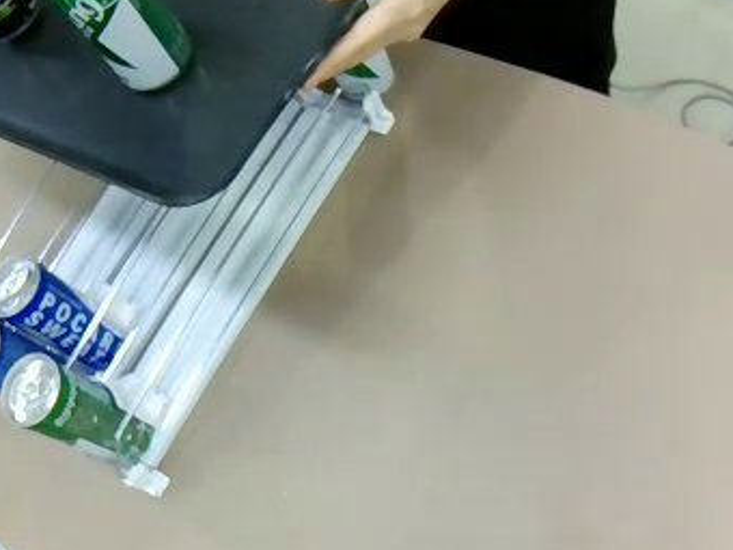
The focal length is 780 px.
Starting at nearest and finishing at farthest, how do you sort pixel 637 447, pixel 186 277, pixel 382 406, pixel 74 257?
pixel 637 447, pixel 382 406, pixel 186 277, pixel 74 257

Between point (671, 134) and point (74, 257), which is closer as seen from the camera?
point (671, 134)

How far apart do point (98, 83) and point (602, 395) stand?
1.394ft

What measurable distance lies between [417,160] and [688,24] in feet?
4.56

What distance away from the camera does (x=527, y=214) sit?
612 millimetres

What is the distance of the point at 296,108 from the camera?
713mm

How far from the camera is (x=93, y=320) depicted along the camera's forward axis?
0.60m

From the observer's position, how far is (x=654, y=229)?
0.58 m

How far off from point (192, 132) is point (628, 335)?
33.5 centimetres

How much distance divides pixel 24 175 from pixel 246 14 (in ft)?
1.33

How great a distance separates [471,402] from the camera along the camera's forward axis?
562 mm

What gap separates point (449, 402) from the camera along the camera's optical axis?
1.859 ft

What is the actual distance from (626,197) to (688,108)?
120.2cm

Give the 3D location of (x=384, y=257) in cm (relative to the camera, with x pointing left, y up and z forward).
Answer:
(-1.5, 1.4, 62.9)

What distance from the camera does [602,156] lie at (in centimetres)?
61.6

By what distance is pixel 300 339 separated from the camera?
61.9 centimetres

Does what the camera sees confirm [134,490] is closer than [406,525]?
No

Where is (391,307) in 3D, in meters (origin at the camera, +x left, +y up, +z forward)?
(-0.019, -0.025, 0.609)

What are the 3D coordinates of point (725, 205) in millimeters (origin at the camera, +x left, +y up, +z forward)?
(-280, 60, 571)

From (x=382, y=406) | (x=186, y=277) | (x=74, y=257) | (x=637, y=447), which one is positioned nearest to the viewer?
(x=637, y=447)

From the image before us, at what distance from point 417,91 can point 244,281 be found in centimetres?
22.8

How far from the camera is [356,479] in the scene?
1.835 feet

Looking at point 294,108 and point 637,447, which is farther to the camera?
point 294,108
